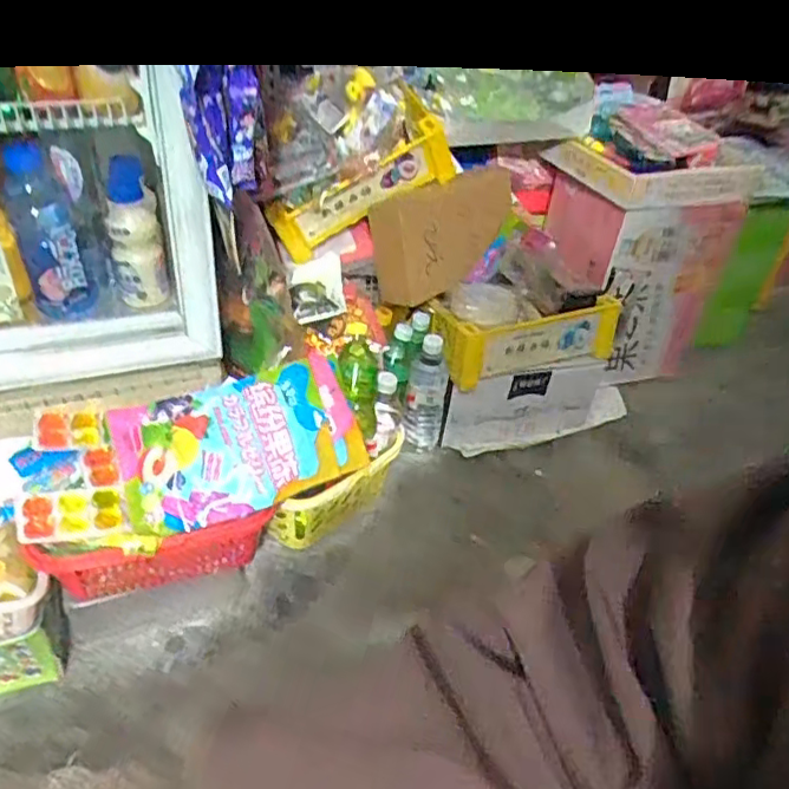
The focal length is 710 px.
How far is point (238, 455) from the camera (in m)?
0.819
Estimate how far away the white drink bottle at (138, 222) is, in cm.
87.9
